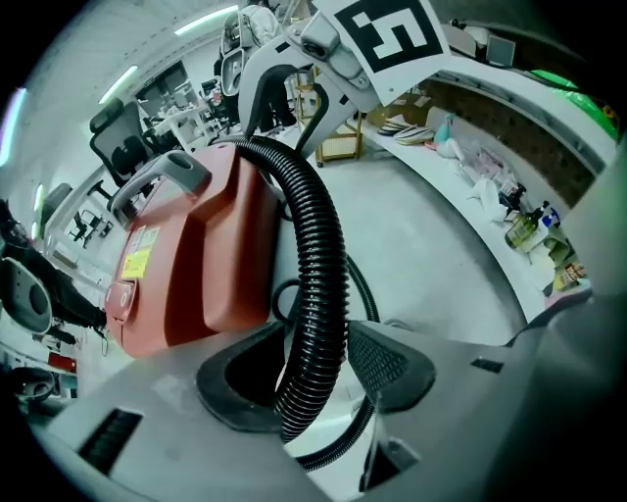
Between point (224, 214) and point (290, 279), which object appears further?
point (290, 279)

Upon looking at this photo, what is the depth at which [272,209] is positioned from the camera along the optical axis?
6.37 inches

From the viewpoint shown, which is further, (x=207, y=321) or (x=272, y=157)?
(x=272, y=157)

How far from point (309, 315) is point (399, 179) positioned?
896 mm

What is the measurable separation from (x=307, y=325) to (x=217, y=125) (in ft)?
12.027

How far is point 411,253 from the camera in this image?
514 mm

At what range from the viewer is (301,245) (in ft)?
0.363

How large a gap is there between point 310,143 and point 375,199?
616 mm

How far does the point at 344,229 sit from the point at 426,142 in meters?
0.660

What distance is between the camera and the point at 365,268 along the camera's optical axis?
0.516 m

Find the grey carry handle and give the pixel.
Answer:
(180,167)

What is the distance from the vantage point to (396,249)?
0.533m

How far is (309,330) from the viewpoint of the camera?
9.4 cm

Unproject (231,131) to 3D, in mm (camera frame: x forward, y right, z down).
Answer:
(2109, -1612, -2224)

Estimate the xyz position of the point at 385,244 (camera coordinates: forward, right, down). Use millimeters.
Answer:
(551, 265, -22)

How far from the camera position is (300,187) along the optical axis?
11.7cm

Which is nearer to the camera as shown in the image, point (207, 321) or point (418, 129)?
point (207, 321)

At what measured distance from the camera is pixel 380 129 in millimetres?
656
